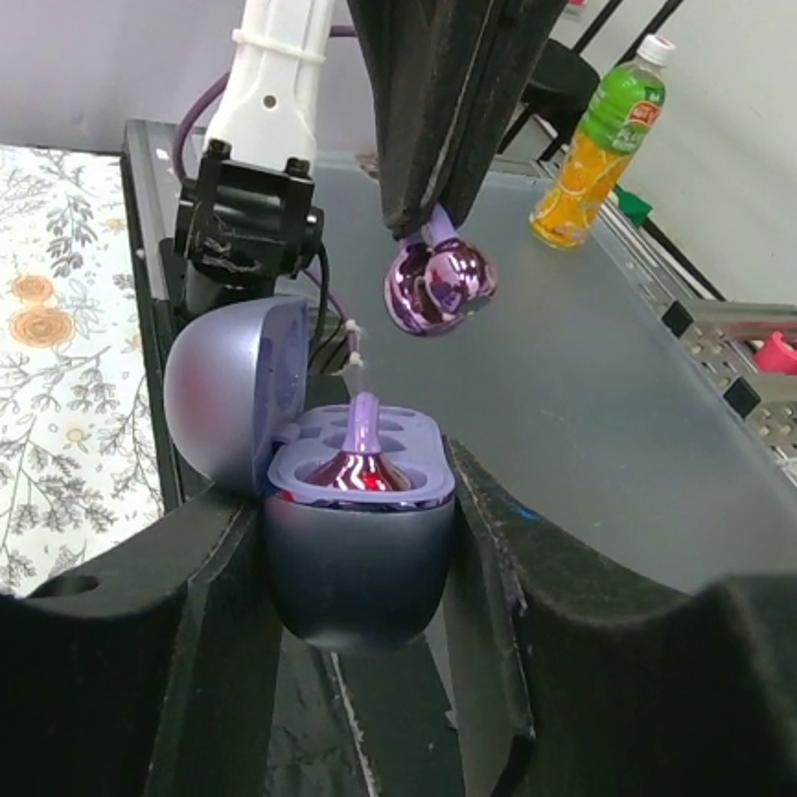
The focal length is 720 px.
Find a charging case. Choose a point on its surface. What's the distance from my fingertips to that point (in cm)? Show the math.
Where the fingertips would meet: pixel (363, 449), depth ≈ 14.9 cm
Charging case: pixel (358, 558), depth ≈ 9.3 cm
Ahead = object depth - fingertip depth = 9.3 - 14.9 = -5.6 cm
Right of the fingertips ≈ 0.0 cm
Down from the fingertips ≈ 0.7 cm
Total distance = √(ahead² + right² + down²) = √((-5.6)² + 0.0² + 0.7²) = 5.6 cm
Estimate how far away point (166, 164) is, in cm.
66.9
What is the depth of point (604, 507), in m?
0.52
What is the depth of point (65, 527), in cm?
38.6
